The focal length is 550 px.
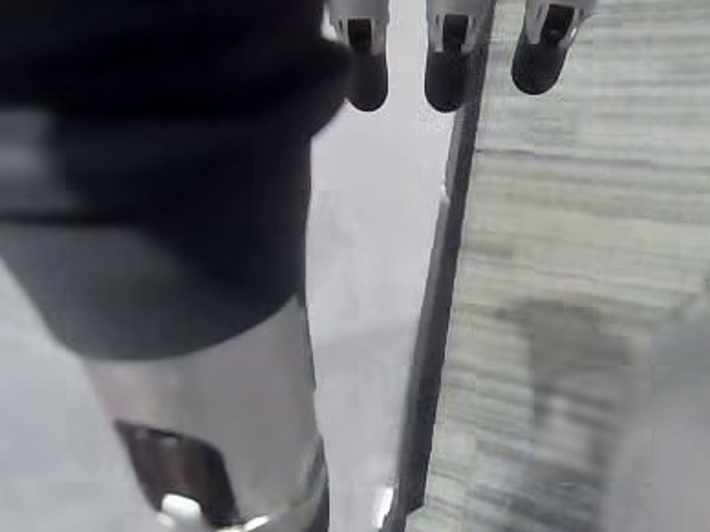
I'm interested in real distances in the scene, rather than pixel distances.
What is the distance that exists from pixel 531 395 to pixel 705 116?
361mm

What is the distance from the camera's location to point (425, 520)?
638 mm

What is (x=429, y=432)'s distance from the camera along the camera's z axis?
2.125 ft

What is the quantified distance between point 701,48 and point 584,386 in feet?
1.303

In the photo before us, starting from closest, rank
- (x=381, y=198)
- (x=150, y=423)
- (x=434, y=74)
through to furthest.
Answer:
(x=150, y=423) → (x=434, y=74) → (x=381, y=198)

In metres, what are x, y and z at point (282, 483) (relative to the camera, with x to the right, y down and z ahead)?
(-0.011, 0.033, 0.086)

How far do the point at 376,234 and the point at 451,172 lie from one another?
18.3 cm

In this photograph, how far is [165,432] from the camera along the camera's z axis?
71 millimetres

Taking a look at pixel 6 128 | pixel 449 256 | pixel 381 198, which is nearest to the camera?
pixel 6 128

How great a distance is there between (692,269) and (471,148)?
0.284 meters

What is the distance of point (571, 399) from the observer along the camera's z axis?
1.919 ft

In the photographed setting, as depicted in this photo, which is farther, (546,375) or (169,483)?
(546,375)

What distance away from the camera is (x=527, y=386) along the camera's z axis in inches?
23.93

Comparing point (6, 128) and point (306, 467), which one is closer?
point (6, 128)

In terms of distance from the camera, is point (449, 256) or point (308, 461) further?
point (449, 256)

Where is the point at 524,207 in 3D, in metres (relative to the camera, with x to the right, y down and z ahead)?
(0.201, -0.070, 0.638)

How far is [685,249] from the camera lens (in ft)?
1.819

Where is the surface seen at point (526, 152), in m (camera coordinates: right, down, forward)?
(0.207, -0.138, 0.647)

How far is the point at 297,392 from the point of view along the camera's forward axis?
0.266ft

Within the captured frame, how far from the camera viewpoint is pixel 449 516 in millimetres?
627

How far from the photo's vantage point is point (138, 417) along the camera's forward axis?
7.0cm

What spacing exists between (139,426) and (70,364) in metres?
0.235

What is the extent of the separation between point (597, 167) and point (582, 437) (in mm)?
299
